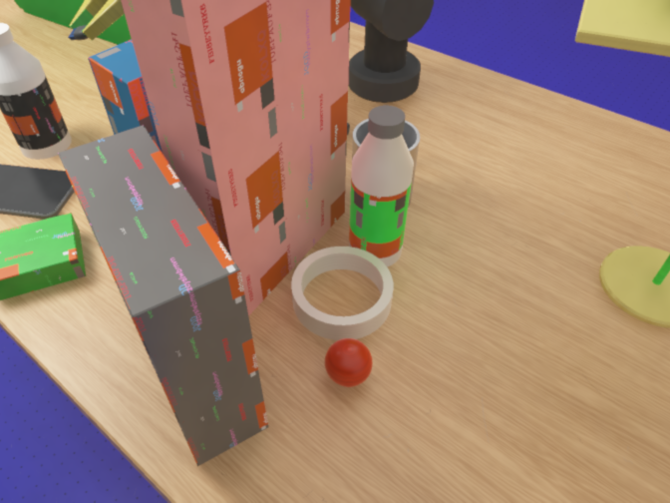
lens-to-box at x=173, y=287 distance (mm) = 289
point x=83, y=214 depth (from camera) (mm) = 608
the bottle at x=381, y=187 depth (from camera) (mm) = 479
